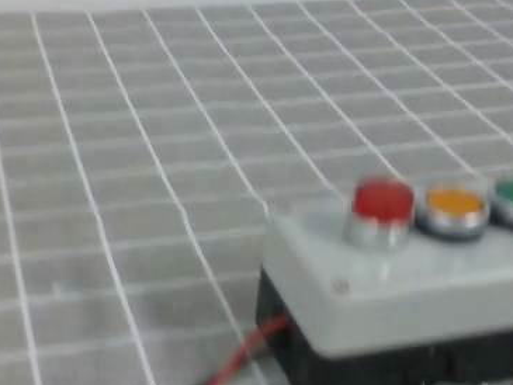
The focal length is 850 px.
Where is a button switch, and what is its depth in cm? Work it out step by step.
Pixel: (380, 215)
Edges: (371, 249), (390, 180)
Size in the image = sqrt((390 - 371)^2 + (249 - 180)^2) = 72 px
True size: about 3.0 cm
Distance from the camera = focal length * true size / size in the image = 850 * 3.0 / 72 = 35.4 cm
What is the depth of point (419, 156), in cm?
54.2
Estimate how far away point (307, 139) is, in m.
0.561
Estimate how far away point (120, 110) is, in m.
0.593
